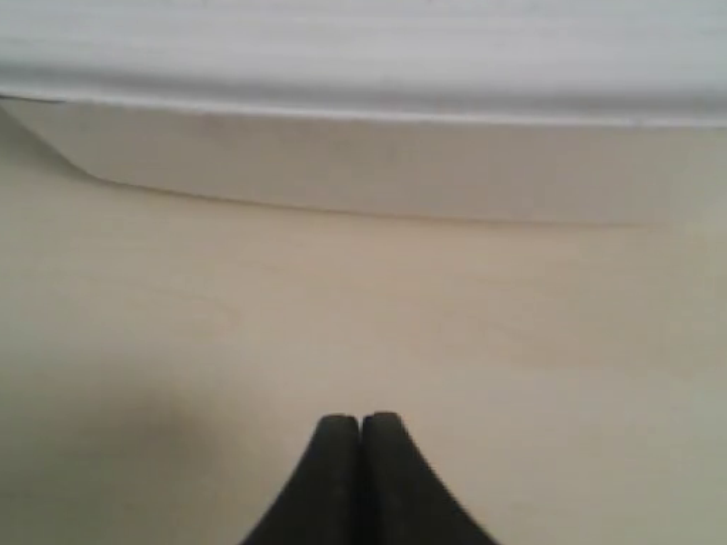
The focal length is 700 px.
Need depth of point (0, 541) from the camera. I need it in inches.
Approximately 6.3 inches
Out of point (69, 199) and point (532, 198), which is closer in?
Point (532, 198)
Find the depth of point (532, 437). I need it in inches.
Approximately 5.9 inches
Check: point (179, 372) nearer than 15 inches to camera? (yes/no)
Yes
